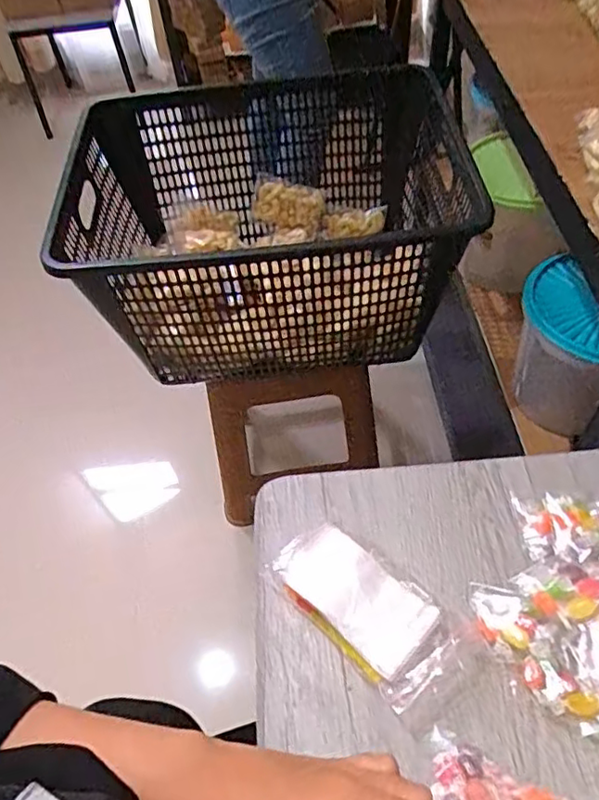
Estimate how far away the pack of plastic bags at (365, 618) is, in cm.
46.3
